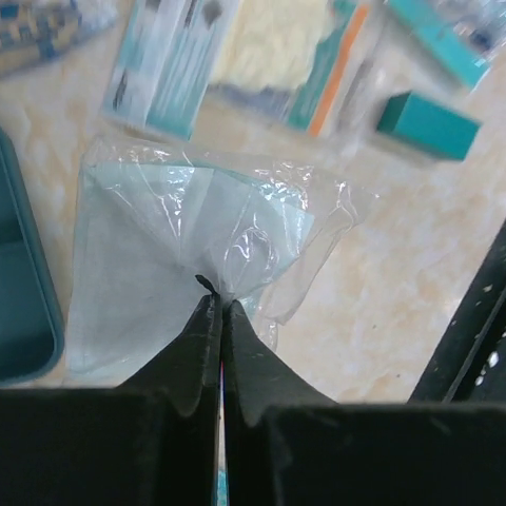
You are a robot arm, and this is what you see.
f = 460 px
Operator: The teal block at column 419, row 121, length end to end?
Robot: Roughly 5.4 cm.
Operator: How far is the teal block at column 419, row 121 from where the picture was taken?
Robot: Roughly 26.6 cm.
